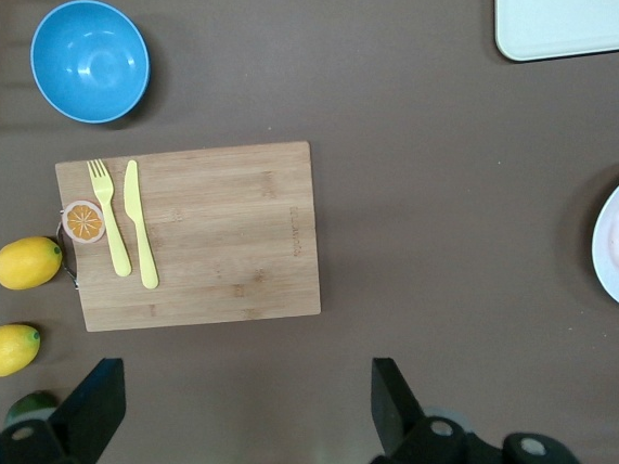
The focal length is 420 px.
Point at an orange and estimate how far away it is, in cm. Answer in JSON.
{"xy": [82, 217], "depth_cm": 55.3}
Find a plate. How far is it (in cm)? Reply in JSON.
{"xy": [603, 257], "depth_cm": 55.8}
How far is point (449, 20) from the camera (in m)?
0.521
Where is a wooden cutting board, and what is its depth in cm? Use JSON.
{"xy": [230, 215], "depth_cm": 55.5}
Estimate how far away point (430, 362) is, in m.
0.613
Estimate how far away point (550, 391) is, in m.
0.624
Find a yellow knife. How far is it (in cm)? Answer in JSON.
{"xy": [133, 204], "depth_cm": 55.0}
